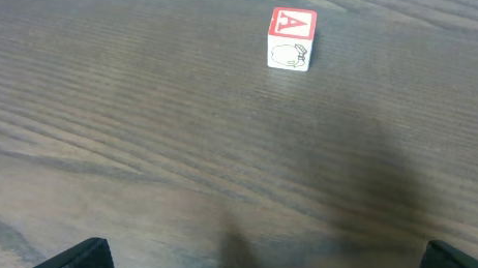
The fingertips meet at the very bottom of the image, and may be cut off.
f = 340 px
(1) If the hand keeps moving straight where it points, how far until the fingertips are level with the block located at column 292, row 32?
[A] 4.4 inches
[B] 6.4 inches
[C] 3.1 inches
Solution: B
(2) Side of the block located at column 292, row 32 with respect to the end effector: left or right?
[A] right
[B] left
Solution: A
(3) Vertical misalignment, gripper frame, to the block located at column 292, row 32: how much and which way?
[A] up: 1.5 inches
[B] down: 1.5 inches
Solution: A
